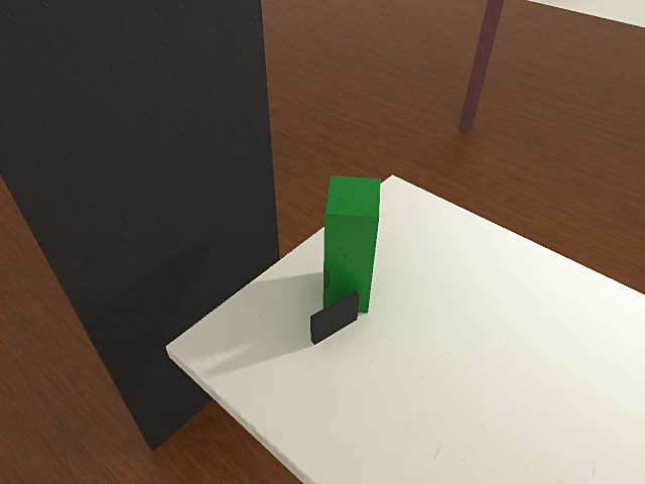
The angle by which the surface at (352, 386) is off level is 0 deg.
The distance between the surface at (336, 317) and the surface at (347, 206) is 6.2 inches.
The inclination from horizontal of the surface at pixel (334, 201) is 0 deg.
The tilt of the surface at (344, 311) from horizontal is 90 deg.
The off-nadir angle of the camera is 47 deg.
